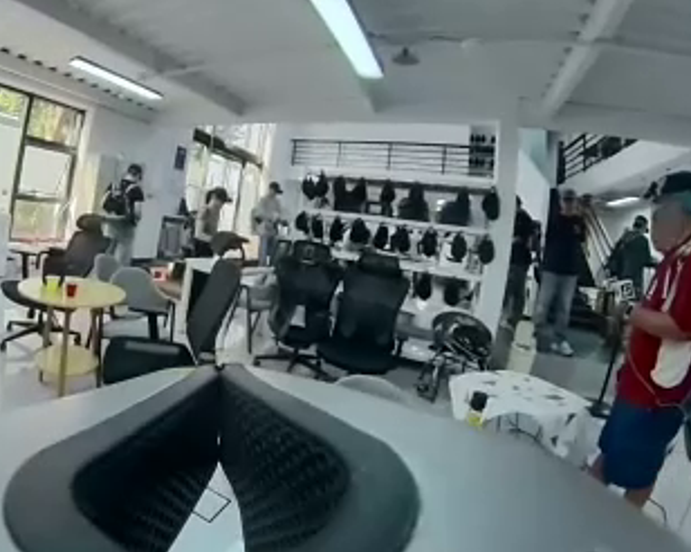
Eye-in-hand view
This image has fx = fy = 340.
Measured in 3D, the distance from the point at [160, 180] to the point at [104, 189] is three feet.
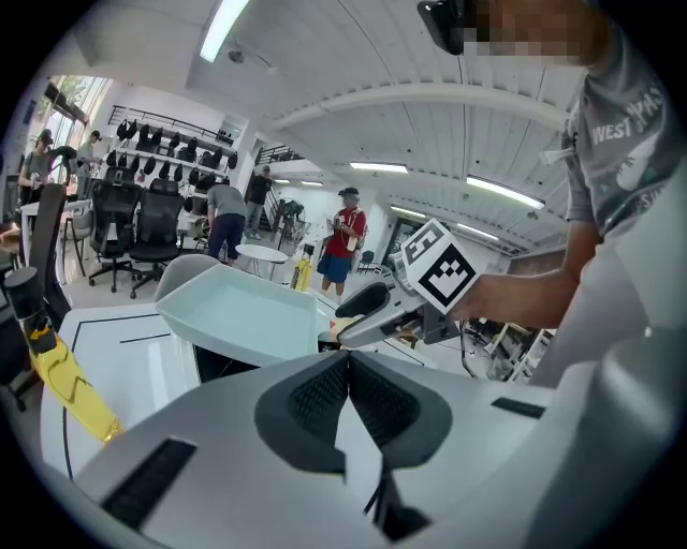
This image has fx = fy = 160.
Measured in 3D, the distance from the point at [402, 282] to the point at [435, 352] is eight feet.
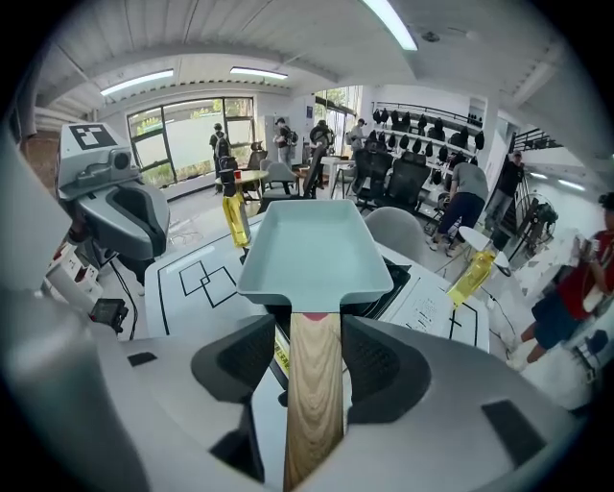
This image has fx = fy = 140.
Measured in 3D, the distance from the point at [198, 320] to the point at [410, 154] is eight feet.
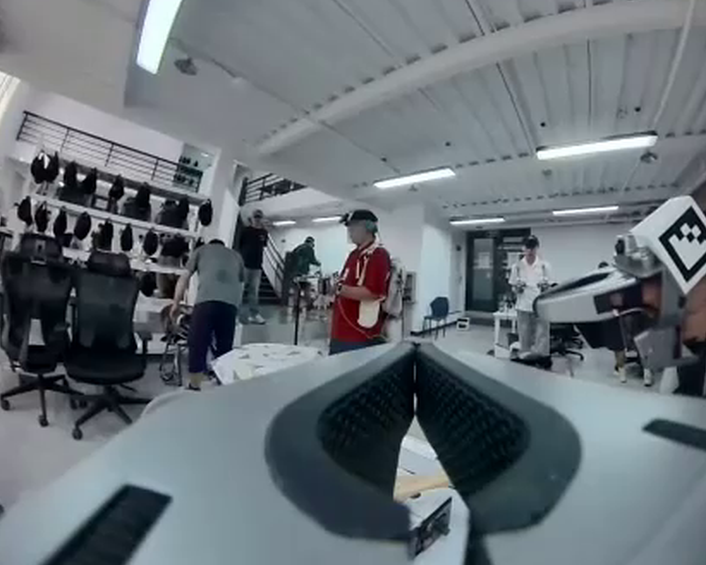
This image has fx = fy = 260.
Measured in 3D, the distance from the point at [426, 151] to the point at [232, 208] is fourteen feet.
